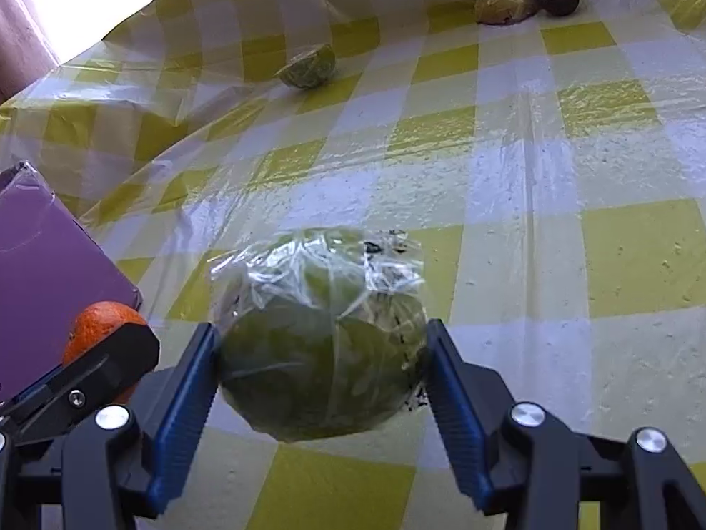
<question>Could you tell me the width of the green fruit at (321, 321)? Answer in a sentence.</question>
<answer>I'd estimate 5.0 cm.</answer>
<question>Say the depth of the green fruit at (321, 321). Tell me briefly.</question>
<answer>9.4 cm.</answer>
